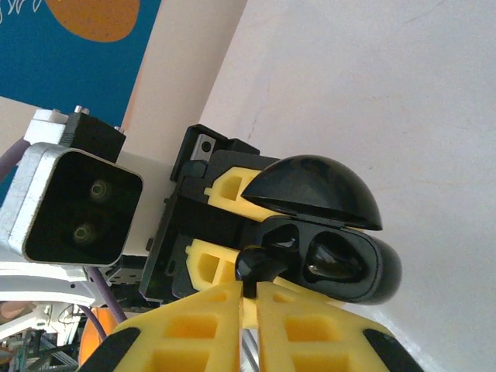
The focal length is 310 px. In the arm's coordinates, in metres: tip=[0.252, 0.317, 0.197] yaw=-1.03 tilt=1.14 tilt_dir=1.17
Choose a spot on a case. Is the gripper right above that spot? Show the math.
Case: pixel (376, 273)
Going straight down, the gripper lands at: (474, 298)
Offset right in the picture ≈ 0.034 m (as if seen from straight overhead; perspective puts the point's pixel left of the landing spot)
Offset up in the picture ≈ 0.005 m
Picture right, in the arm's axes = (cos(yaw), sin(yaw)) = (cos(-1.03), sin(-1.03)) = (0.515, -0.857)
Picture up, in the arm's axes = (-sin(yaw), cos(yaw)) = (0.857, 0.515)
Move = offset right × picture right + offset up × picture up = 0.034 × (0.515, -0.857) + 0.005 × (0.857, 0.515) = (0.022, -0.027) m
New position = tip + move = (0.252, 0.317) + (0.022, -0.027) = (0.274, 0.290) m
Length of the move = √(0.022² + (-0.027)²) = 0.035 m
Lined up (within 0.02 m)? 0.035 ≥ 0.02, so no
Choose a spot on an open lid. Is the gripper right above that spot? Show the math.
Open lid: pixel (318, 186)
Going straight down, the gripper lands at: (474, 298)
Offset right in the picture ≈ 0.029 m (as if seen from straight overhead; perspective puts the point's pixel left of the landing spot)
Offset up in the picture ≈ 0.028 m
Picture right, in the arm's axes = (cos(yaw), sin(yaw)) = (cos(-1.03), sin(-1.03)) = (0.515, -0.857)
Picture up, in the arm's axes = (-sin(yaw), cos(yaw)) = (0.857, 0.515)
Move = offset right × picture right + offset up × picture up = 0.029 × (0.515, -0.857) + 0.028 × (0.857, 0.515) = (0.039, -0.010) m
New position = tip + move = (0.252, 0.317) + (0.039, -0.010) = (0.291, 0.307) m
Length of the move = √(0.039² + (-0.010)²) = 0.040 m
Lined up (within 0.02 m)? 0.040 ≥ 0.02, so no
